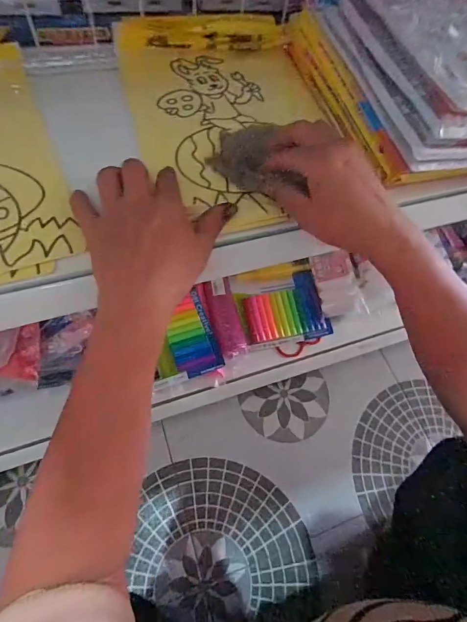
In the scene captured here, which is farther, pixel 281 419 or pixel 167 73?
pixel 281 419

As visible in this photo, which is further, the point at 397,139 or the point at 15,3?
the point at 15,3

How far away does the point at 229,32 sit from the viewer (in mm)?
443

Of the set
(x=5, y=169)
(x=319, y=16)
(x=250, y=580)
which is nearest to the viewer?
(x=5, y=169)

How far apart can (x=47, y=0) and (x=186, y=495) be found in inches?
28.23

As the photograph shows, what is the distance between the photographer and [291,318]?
66.5cm

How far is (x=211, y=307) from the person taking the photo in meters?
0.649

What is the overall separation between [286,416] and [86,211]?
0.568 m

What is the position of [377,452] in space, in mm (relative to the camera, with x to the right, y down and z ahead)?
(283, 278, 717)

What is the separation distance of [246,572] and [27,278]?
1.946 ft

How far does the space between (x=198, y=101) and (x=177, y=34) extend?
0.102 m

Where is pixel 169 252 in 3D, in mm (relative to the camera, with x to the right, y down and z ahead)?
(-47, -43, 268)

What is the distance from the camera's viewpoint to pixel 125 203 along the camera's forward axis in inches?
11.06

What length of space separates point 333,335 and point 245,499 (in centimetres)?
33.6

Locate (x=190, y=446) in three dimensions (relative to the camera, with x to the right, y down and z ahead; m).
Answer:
(-0.080, 0.253, 0.683)

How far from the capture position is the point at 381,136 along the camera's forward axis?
345mm

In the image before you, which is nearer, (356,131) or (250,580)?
(356,131)

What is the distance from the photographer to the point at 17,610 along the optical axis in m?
0.216

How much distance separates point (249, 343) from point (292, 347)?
0.082 m

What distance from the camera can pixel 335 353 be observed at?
0.689 meters

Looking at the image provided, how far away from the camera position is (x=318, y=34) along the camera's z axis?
0.414m

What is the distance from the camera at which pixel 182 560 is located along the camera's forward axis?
1.989 ft

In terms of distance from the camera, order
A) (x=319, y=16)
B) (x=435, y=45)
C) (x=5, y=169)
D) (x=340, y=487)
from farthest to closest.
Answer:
1. (x=340, y=487)
2. (x=319, y=16)
3. (x=435, y=45)
4. (x=5, y=169)
